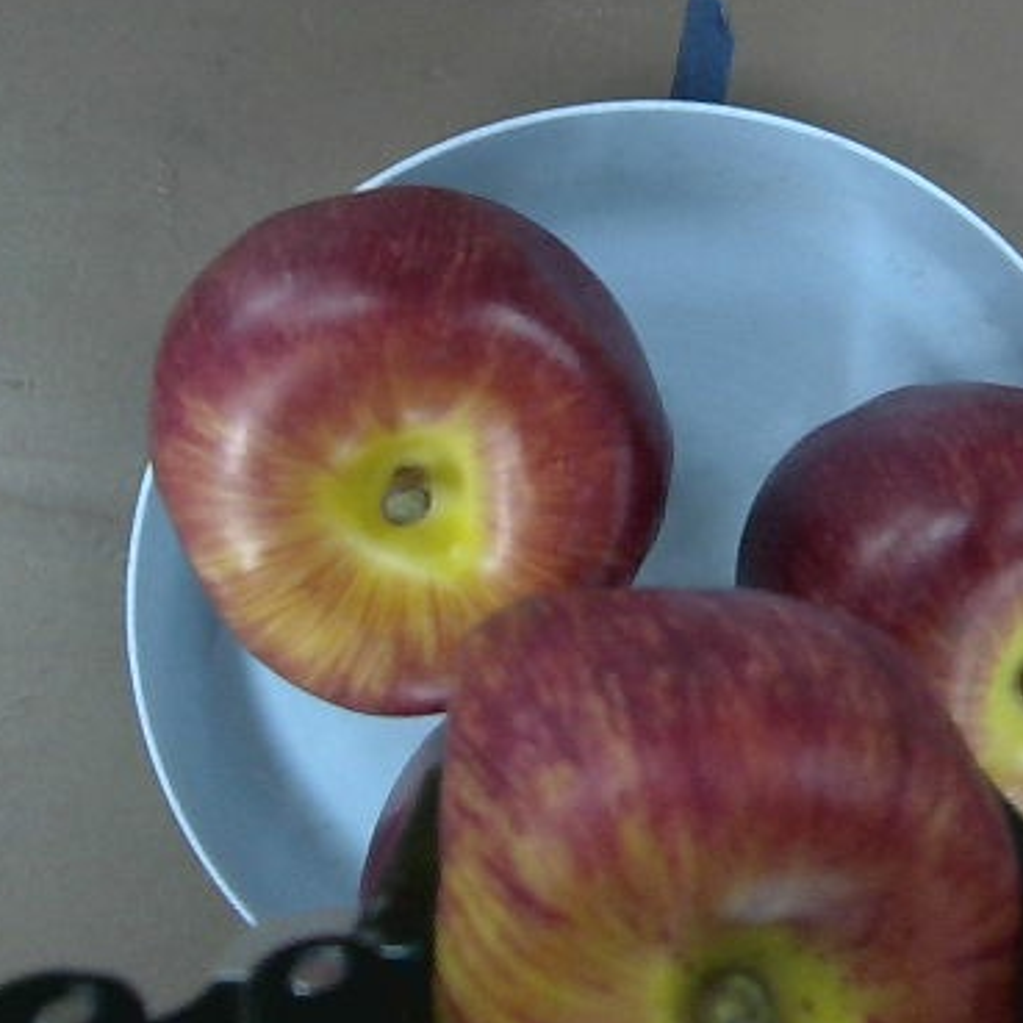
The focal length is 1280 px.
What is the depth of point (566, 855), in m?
0.11
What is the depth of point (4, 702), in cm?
24.2
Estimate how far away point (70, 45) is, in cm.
22.6
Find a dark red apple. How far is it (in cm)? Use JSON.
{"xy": [722, 819], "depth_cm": 11.0}
